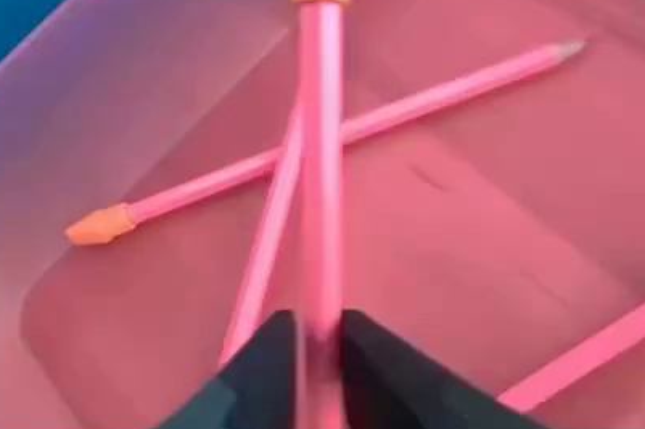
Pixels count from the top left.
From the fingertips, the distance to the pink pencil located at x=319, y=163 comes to 3.5 centimetres.
